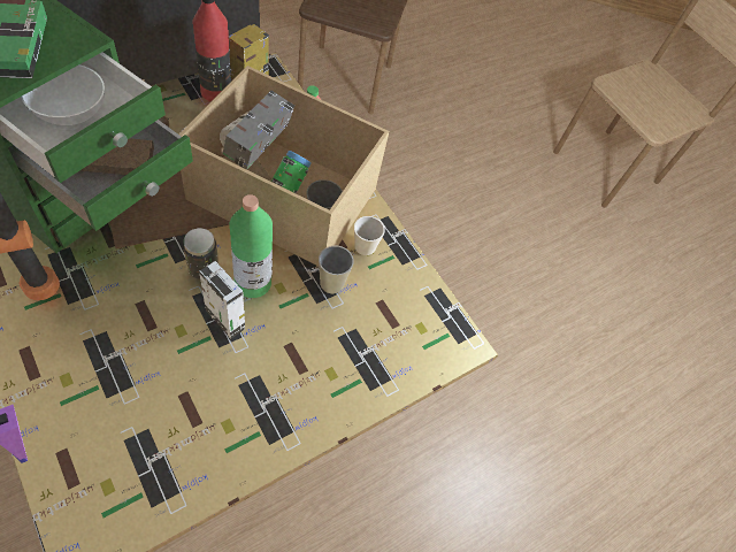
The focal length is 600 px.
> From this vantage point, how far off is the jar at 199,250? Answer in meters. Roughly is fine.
1.3
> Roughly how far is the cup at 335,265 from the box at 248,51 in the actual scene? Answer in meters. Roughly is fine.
0.7
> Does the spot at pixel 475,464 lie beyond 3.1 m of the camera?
No
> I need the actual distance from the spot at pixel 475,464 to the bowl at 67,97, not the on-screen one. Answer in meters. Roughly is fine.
1.7
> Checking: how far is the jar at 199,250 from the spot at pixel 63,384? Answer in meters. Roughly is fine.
0.4
